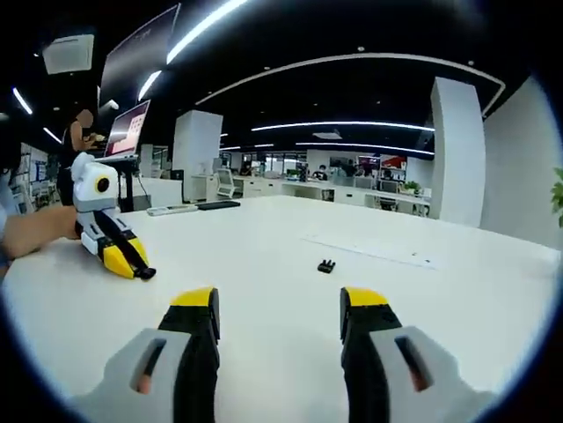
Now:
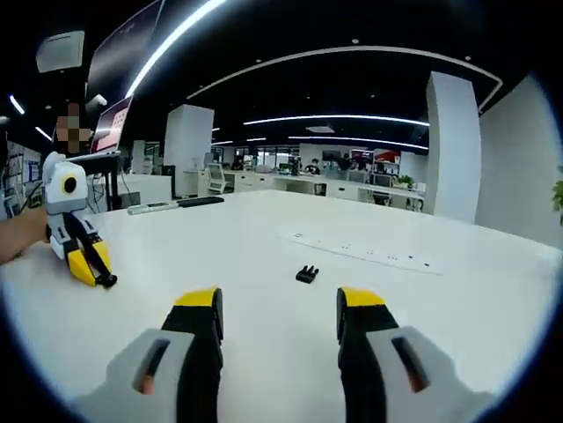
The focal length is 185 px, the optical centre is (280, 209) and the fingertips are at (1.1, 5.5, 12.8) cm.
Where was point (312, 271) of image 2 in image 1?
[330, 264]
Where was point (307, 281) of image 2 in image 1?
[327, 271]
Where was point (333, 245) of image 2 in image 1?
[347, 244]
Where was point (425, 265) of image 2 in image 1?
[426, 261]
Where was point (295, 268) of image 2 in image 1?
[314, 263]
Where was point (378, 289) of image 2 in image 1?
[382, 288]
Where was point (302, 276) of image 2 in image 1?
[323, 267]
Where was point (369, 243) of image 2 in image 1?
[377, 243]
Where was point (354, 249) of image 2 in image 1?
[365, 248]
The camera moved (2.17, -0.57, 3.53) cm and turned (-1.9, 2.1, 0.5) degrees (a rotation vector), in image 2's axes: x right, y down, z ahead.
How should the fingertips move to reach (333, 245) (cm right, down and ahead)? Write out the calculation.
In image 1: (347, 244)
Lens distortion: small
Without the rotation = (347, 244) rotated by (1.9, -2.1, -0.5) degrees = (339, 237)
Parallax in y = 237 − 245 = -8 px, too small to triangulate
Estimated depth ≈ 28.6 cm
Right of the camera ≈ 8.6 cm
Down from the camera ≈ 5.9 cm
Offset = (right, down, depth) − fingertips = (8.6, 5.9, 28.6) − (1.1, 5.5, 12.8) = (7.5, 0.4, 15.8) cm
Would the fingertips close on that exact spot? no
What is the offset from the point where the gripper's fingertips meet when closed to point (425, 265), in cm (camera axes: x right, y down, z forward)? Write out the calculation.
In image 1: (426, 261)
Lens distortion: noticeable, but triangulation still works here
Without the rotation = (426, 261) rotated by (1.9, -2.1, -0.5) degrees = (415, 252)
Parallax in y = 252 − 265 = -13 px
Pixels from centre = 252 − 209 = 43 px
Depth = (focal length × move down − pixels from centre × move ahead) / parallax = (185 × (-0.57) − 43 × 3.53) / (-13) = (-105.45 − 151.79) / (-13) = -257.24 / (-13) = 19.8 cm
Right of the camera ≈ 21.0 cm
Down from the camera ≈ 8.2 cm
Offset = (right, down, depth) − fingertips = (21.0, 8.2, 19.8) − (1.1, 5.5, 12.8) = (19.9, 2.7, 7.0) cm
Would the fingertips close on that exact spot? no
